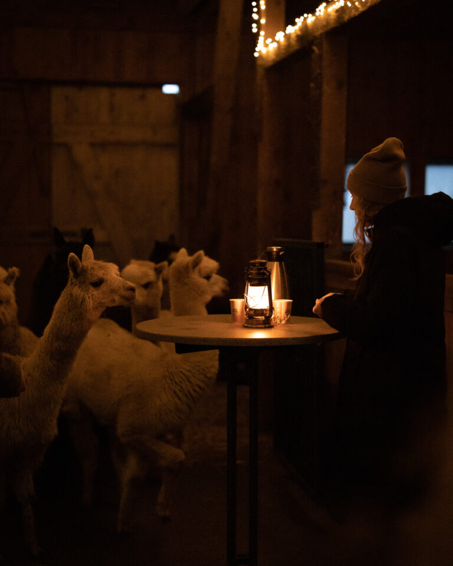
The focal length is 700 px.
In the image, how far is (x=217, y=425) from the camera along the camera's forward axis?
6211 mm

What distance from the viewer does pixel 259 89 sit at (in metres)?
5.82

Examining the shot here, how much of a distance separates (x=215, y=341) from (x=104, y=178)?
7.35 metres

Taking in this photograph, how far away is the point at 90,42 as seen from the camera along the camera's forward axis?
9.38 metres

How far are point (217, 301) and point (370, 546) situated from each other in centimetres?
465

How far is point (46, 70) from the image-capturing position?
30.7ft

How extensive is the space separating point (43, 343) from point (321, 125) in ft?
7.64

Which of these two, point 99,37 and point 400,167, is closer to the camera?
point 400,167

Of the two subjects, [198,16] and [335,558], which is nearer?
[335,558]

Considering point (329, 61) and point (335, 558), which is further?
point (329, 61)

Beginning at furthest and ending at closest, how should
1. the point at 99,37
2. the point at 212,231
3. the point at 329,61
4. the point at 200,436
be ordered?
the point at 99,37
the point at 212,231
the point at 200,436
the point at 329,61

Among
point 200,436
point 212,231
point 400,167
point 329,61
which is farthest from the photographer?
point 212,231

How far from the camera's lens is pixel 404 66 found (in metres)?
8.34

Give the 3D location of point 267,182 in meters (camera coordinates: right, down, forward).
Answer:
(0.34, -0.84, 5.86)

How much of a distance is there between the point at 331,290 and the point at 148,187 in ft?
18.7

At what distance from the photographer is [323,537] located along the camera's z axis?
3994 mm

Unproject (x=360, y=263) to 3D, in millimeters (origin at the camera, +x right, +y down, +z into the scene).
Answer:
(591, -87, 3098)

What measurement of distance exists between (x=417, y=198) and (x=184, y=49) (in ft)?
24.9

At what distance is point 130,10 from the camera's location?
9.38 meters

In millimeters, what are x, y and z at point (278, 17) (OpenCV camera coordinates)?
(406, -2089, 5504)

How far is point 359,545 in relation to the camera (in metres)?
2.93

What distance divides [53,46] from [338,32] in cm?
586

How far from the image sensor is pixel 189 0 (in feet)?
28.7
